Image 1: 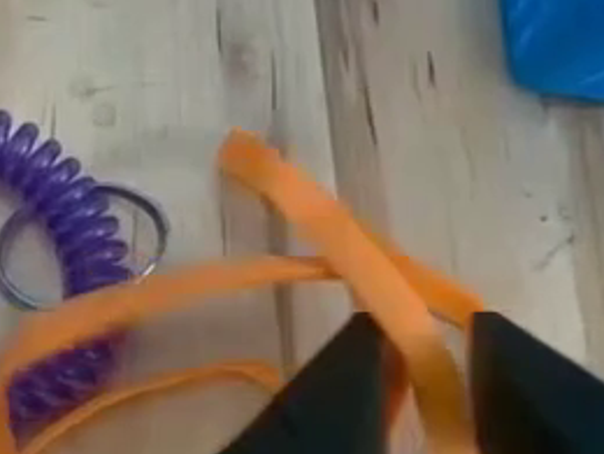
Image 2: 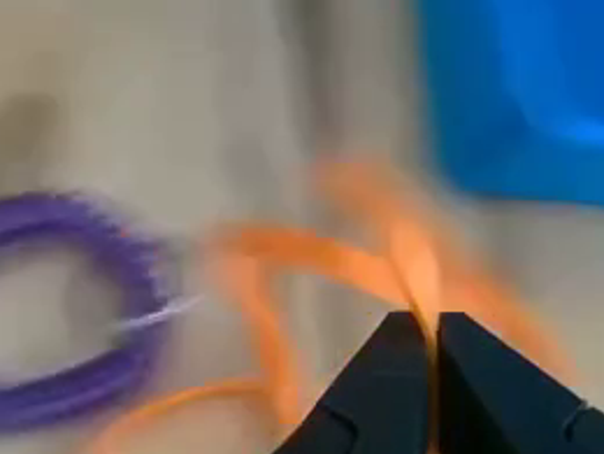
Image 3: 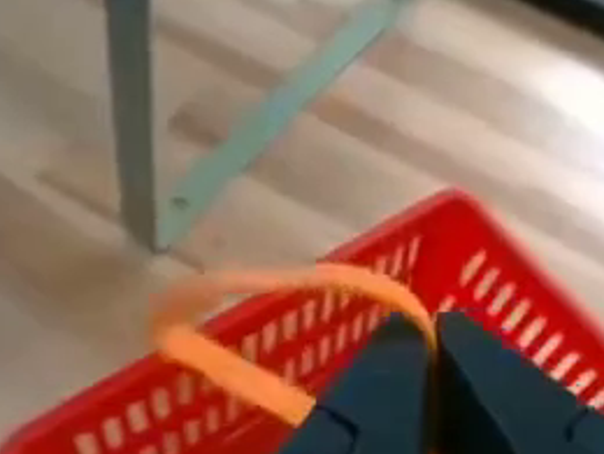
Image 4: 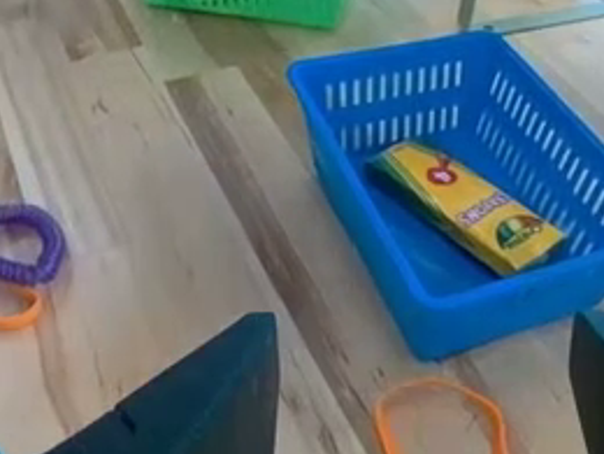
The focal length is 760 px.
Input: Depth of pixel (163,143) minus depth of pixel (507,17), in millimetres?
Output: About -96 millimetres.
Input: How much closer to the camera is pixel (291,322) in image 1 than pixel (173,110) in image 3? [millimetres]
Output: 201 millimetres.
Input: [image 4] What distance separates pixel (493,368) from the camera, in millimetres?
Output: About 303 millimetres.
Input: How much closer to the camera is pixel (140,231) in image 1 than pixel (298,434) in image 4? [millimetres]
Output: 165 millimetres.
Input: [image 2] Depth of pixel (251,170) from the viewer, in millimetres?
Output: About 186 millimetres.
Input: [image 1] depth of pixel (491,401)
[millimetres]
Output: About 88 millimetres.
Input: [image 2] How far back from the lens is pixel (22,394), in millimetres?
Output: About 146 millimetres.
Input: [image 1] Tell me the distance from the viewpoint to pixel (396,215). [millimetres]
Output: About 131 millimetres.
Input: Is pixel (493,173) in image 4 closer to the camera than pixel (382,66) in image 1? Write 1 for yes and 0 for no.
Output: 0
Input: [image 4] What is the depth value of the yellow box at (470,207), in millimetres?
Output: About 342 millimetres.
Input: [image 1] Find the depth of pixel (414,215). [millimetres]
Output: About 132 millimetres.
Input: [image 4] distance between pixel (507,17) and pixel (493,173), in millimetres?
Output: About 169 millimetres.
